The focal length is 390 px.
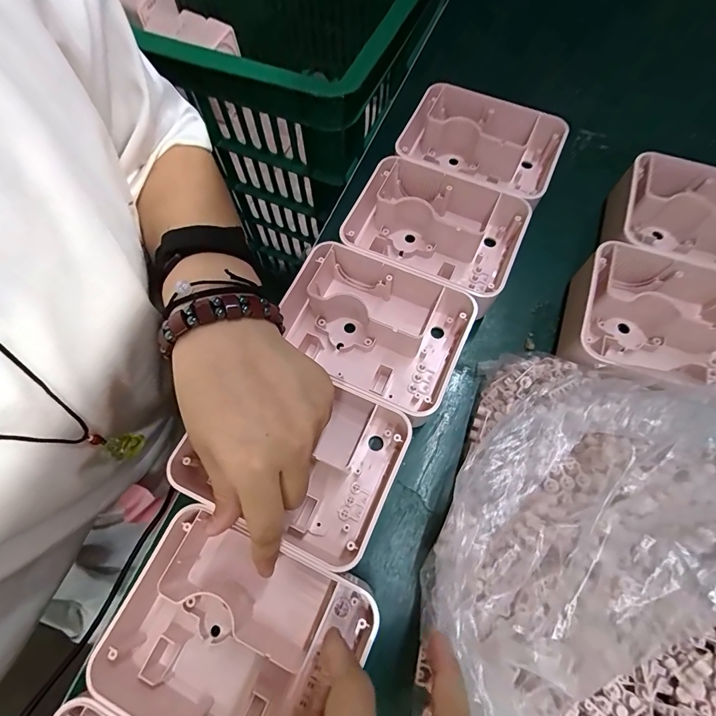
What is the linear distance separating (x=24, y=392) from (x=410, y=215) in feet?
0.901

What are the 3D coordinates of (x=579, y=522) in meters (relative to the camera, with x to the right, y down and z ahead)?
(0.118, 0.088, 0.205)

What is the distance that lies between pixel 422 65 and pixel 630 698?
92.1cm

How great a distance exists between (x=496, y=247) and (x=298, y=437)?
24.0 cm

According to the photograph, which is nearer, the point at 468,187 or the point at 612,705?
the point at 612,705

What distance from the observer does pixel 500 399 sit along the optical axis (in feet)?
0.879

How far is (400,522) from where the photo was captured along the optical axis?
0.256 m

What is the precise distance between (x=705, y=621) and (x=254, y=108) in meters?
0.487

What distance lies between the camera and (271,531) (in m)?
0.187

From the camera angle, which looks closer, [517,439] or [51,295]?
[51,295]

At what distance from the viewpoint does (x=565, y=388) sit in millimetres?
238

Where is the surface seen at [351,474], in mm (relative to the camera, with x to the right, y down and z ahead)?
(-5, 79, 262)

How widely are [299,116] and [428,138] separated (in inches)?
4.53

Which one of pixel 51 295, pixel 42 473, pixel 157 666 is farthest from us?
pixel 157 666

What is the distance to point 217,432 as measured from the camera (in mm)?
177

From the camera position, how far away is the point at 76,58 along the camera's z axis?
0.179 metres

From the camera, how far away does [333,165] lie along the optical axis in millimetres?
373

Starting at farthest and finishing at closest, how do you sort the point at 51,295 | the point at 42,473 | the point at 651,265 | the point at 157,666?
the point at 651,265 > the point at 157,666 > the point at 42,473 > the point at 51,295

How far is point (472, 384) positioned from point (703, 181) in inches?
9.91

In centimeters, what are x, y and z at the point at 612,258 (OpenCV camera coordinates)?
(18.9, -7.4, 28.7)

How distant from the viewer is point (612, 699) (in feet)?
0.668

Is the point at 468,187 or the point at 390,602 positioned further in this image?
the point at 468,187

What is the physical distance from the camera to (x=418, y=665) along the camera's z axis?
0.221 m
